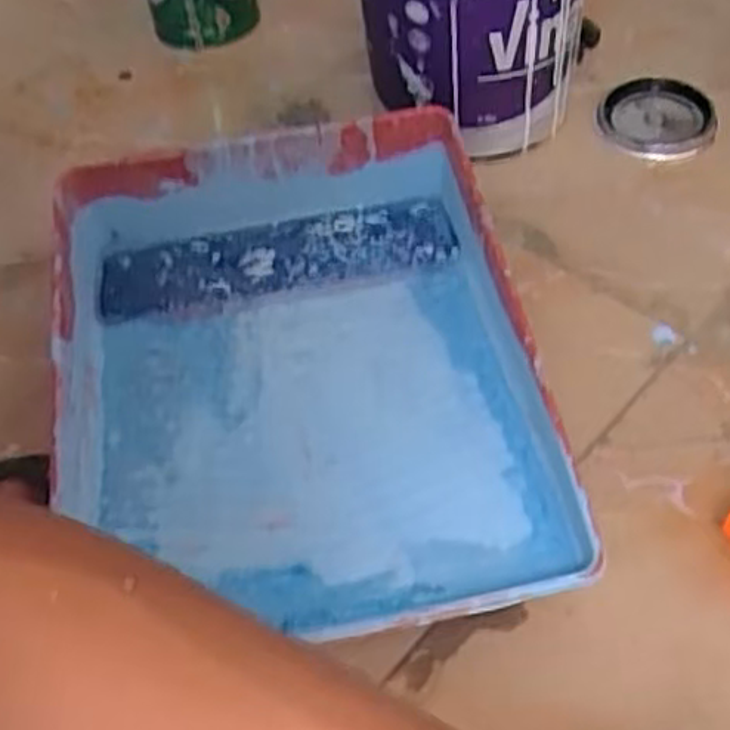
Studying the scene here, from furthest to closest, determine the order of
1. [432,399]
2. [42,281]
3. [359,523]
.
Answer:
[42,281] → [432,399] → [359,523]

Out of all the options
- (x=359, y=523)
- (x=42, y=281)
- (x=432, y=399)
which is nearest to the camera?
(x=359, y=523)

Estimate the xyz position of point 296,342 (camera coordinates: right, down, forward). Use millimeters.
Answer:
(-44, -15, 656)

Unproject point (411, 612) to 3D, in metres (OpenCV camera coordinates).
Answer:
(0.023, 0.123, 0.507)

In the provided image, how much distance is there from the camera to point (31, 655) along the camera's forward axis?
280mm

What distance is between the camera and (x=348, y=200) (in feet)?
2.45

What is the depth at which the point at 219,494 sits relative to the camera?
1.876ft

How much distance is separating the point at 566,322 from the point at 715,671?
24.9 cm

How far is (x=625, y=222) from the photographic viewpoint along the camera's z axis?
745mm

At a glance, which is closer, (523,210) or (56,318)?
(56,318)

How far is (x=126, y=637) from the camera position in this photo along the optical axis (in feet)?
0.94

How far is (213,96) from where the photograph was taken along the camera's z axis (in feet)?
2.98

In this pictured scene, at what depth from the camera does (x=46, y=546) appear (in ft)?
0.96

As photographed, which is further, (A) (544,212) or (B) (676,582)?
(A) (544,212)

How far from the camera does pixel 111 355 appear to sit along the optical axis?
66.0cm

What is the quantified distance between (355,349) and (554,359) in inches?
5.21

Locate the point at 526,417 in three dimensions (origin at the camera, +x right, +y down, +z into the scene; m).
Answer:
(0.097, 0.031, 0.597)

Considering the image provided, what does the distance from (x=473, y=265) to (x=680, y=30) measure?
1.332ft

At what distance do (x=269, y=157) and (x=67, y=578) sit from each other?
0.47 meters

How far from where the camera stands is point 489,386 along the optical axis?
0.61 meters

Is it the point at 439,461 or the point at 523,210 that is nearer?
the point at 439,461

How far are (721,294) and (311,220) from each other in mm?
305
